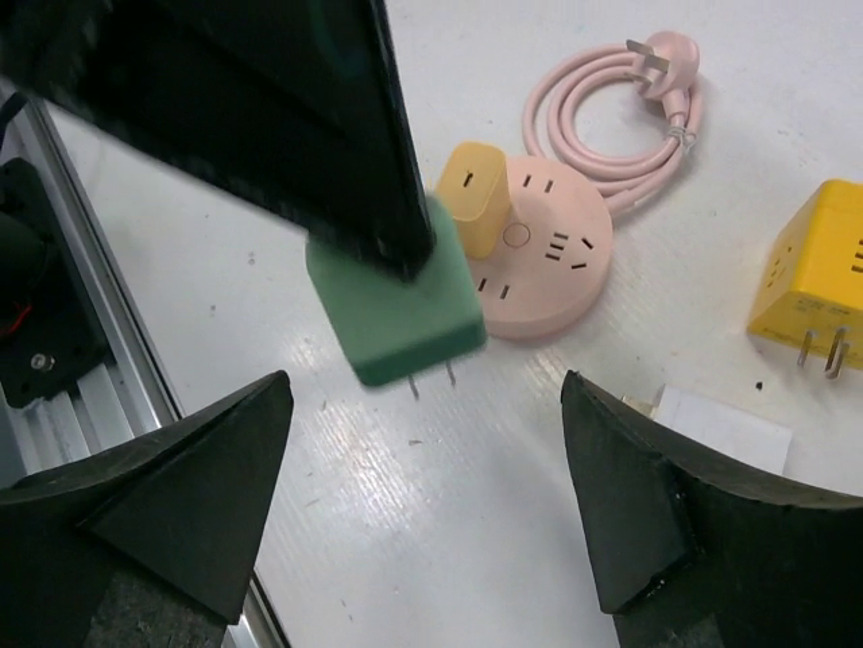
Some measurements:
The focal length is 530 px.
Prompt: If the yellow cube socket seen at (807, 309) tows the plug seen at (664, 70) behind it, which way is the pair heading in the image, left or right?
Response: right

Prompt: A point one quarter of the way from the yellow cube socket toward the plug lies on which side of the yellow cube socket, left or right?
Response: left

